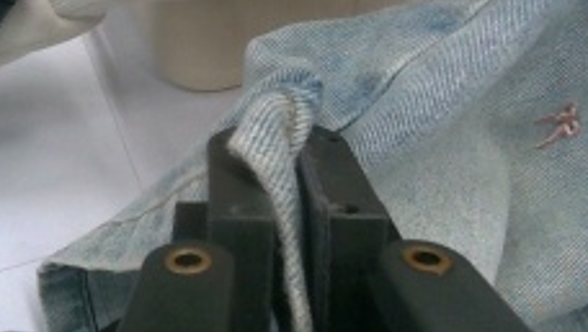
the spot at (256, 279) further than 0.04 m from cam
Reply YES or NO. YES
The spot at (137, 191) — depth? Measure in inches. Maybe 10.0 in.
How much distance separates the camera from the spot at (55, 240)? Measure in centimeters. Depth: 23.1 cm.
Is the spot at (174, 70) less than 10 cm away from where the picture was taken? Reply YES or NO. NO
